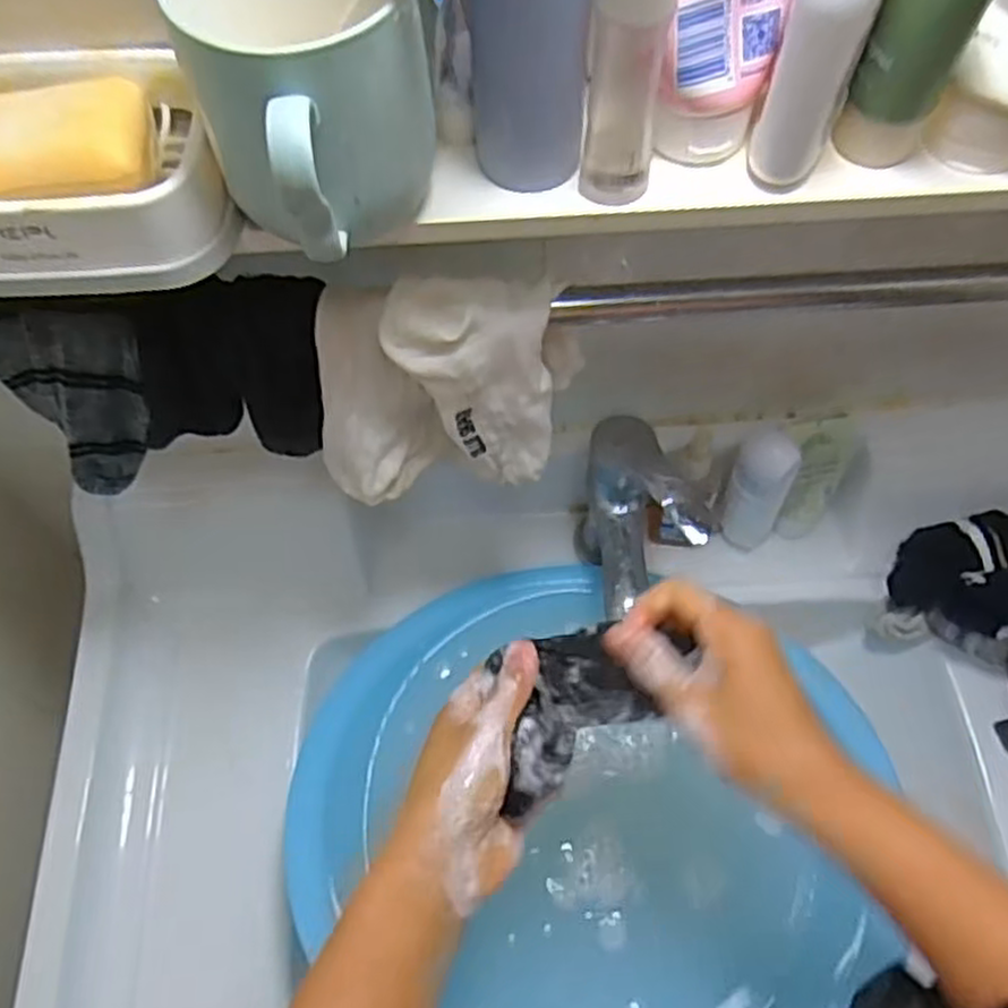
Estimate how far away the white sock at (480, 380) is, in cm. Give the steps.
Edge pixels: (487, 278), (488, 476)
True size ≈ 10.3 cm
Size in pixels = √((488 - 487)² + (476 - 278)²) = 198 px
Focal length ≈ 840 px
Depth = focal length · true size / size in pixels = 840 · 10.3 / 198 = 43.7 cm
